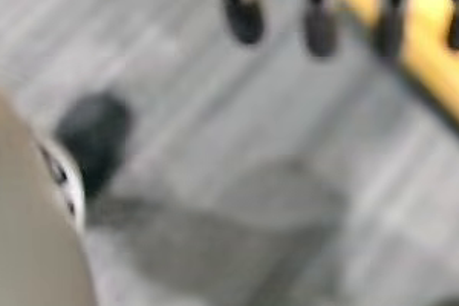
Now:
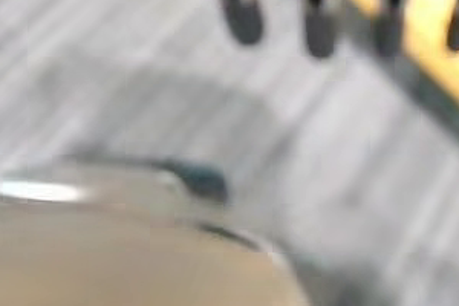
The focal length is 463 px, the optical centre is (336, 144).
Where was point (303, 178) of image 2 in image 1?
[238, 137]
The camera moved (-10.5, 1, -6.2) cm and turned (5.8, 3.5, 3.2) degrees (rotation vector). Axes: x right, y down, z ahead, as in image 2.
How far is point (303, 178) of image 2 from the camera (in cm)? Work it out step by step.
In image 1: (238, 137)
Lens distortion: small
Corrected for the turn = (238, 137) rotated by (-5.8, -3.5, -3.2) degrees = (209, 191)
Disparity in x = 209 - 303 = -94 px
Pixels from centre = 209 - 336 = -127 px
Depth = (focal length * move right - pixels from centre * move ahead) / disparity = (463 * (-10.5) - (-127) * (-6.2)) / (-94) = (-4861.5 - 787.4) / (-94) = -5648.9 / (-94) = 60.1 cm
